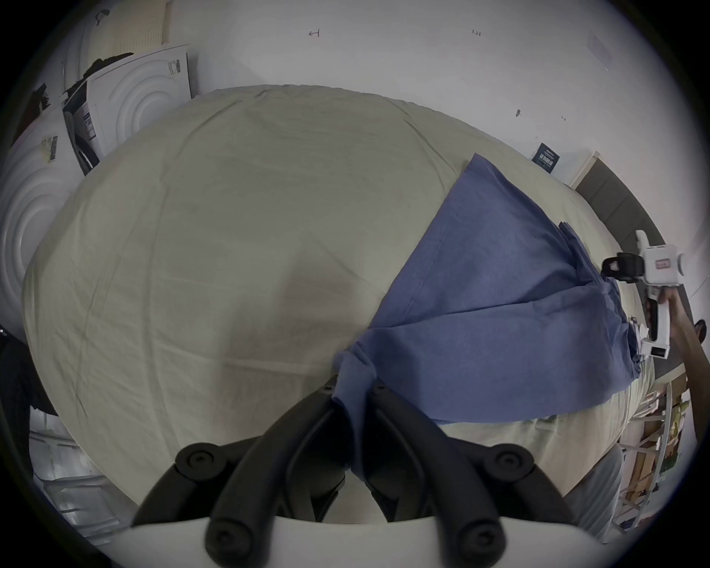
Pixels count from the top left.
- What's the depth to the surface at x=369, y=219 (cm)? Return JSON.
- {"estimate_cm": 18.5}
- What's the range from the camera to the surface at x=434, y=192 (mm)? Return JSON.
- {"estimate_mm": 231}
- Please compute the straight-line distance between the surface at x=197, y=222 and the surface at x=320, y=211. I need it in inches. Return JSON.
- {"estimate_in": 4.7}
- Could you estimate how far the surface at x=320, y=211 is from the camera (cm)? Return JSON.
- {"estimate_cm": 18.1}
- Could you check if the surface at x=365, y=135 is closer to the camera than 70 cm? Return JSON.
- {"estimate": true}
